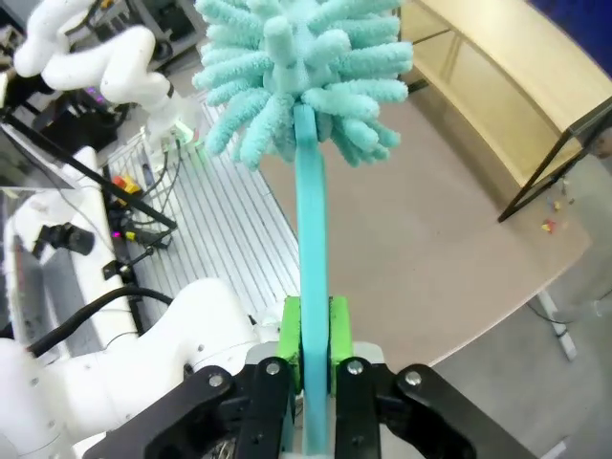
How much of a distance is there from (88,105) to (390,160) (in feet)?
7.03

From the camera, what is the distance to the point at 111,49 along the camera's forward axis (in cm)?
73.2

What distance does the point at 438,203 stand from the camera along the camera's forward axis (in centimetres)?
71.3

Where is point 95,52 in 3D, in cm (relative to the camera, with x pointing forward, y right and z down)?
(72.8, -58.1, -50.8)

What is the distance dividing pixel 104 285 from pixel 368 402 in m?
1.00

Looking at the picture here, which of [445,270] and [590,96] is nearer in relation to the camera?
[590,96]

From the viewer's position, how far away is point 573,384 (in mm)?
1173

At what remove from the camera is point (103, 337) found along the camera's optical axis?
827 mm

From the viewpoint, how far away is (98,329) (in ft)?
2.74

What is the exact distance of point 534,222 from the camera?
652 mm

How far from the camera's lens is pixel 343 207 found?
759 millimetres

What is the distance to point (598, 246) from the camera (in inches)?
51.93

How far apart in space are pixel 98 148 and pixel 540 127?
2.52 m

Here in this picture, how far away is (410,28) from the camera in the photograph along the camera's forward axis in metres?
0.68

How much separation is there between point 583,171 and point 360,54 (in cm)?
202.7

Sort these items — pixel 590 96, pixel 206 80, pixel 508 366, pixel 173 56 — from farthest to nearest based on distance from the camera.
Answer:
1. pixel 173 56
2. pixel 508 366
3. pixel 590 96
4. pixel 206 80

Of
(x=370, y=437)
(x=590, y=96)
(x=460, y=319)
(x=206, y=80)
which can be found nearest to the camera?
(x=370, y=437)

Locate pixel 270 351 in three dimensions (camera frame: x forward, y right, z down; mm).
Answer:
(119, -13, 41)

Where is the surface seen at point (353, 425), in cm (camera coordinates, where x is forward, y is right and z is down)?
(8.0, 1.2, 4.9)

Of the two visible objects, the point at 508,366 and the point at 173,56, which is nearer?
the point at 508,366

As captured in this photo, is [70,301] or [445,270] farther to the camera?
[70,301]

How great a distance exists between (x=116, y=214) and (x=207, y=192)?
1.150 feet

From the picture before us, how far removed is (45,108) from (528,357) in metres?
3.24
